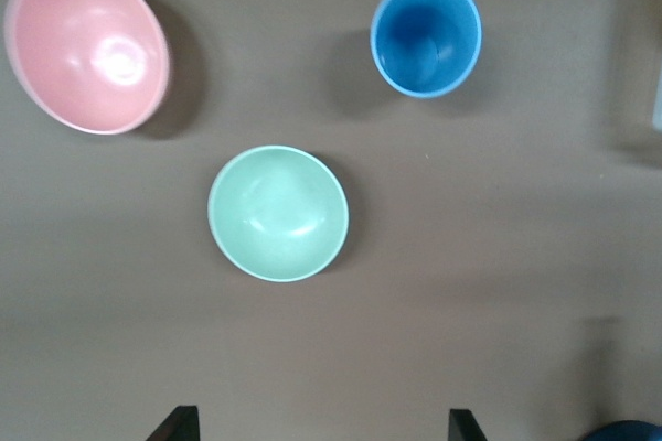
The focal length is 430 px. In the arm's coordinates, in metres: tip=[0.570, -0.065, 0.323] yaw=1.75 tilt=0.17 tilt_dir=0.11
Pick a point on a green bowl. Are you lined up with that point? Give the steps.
Green bowl: pixel (278, 206)
Where the gripper would land: (346, 234)
Offset right in the image ≈ -0.072 m
Offset up in the image ≈ 0.032 m
Image right, in the arm's axes = (cos(yaw), sin(yaw)) = (cos(1.75), sin(1.75)) = (-0.178, 0.984)
Image up, in the arm's axes = (-sin(yaw), cos(yaw)) = (-0.984, -0.178)
Move = offset right × image right + offset up × image up = -0.072 × (-0.178, 0.984) + 0.032 × (-0.984, -0.178) = (-0.019, -0.077) m
Target = tip + move = (0.570, -0.065) + (-0.019, -0.077) = (0.551, -0.142) m
Length of the move = √((-0.019)² + (-0.077)²) = 0.079 m
Lined up (within 0.02 m)? 0.079 ≥ 0.02, so no
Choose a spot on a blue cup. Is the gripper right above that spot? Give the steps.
Blue cup: pixel (425, 38)
Where the gripper would land: (346, 234)
Offset right in the image ≈ 0.078 m
Offset up in the image ≈ 0.193 m
Image right, in the arm's axes = (cos(yaw), sin(yaw)) = (cos(1.75), sin(1.75)) = (-0.178, 0.984)
Image up, in the arm's axes = (-sin(yaw), cos(yaw)) = (-0.984, -0.178)
Move = offset right × image right + offset up × image up = 0.078 × (-0.178, 0.984) + 0.193 × (-0.984, -0.178) = (-0.204, 0.042) m
Target = tip + move = (0.570, -0.065) + (-0.204, 0.042) = (0.366, -0.023) m
Length of the move = √((-0.204)² + 0.042²) = 0.208 m
Lined up (within 0.02 m)? 0.208 ≥ 0.02, so no
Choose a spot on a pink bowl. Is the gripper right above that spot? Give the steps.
Pink bowl: pixel (89, 56)
Where the gripper would land: (346, 234)
Offset right in the image ≈ -0.245 m
Offset up in the image ≈ 0.181 m
Image right, in the arm's axes = (cos(yaw), sin(yaw)) = (cos(1.75), sin(1.75)) = (-0.178, 0.984)
Image up, in the arm's axes = (-sin(yaw), cos(yaw)) = (-0.984, -0.178)
Move = offset right × image right + offset up × image up = -0.245 × (-0.178, 0.984) + 0.181 × (-0.984, -0.178) = (-0.134, -0.273) m
Target = tip + move = (0.570, -0.065) + (-0.134, -0.273) = (0.436, -0.338) m
Length of the move = √((-0.134)² + (-0.273)²) = 0.304 m
Lined up (within 0.02 m)? 0.304 ≥ 0.02, so no
